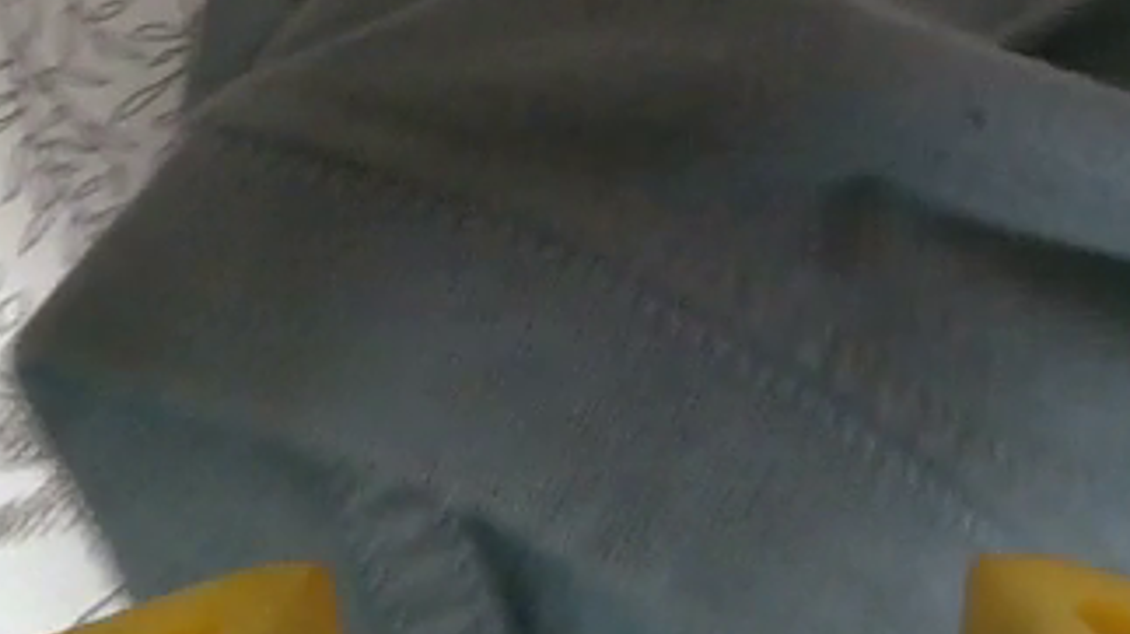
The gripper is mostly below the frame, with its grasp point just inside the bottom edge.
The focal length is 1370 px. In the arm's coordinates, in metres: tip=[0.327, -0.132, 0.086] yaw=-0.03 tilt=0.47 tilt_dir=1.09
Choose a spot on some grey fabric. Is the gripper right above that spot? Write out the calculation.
Grey fabric: pixel (634, 278)
Spot straight below the gripper: (592, 514)
Offset right in the image ≈ 0.004 m
Offset up in the image ≈ 0.019 m
Image right, in the arm's axes = (cos(yaw), sin(yaw)) = (cos(-0.03), sin(-0.03)) = (1.000, -0.030)
Image up, in the arm's axes = (-sin(yaw), cos(yaw)) = (0.030, 1.000)
Move = offset right × image right + offset up × image up = 0.004 × (1.000, -0.030) + 0.019 × (0.030, 1.000) = (0.005, 0.019) m
Target = tip + move = (0.327, -0.132) + (0.005, 0.019) = (0.332, -0.113) m
Length of the move = √(0.005² + 0.019²) = 0.01965 m
Lined up (within 0.02 m)? 0.01965 < 0.02, so yes
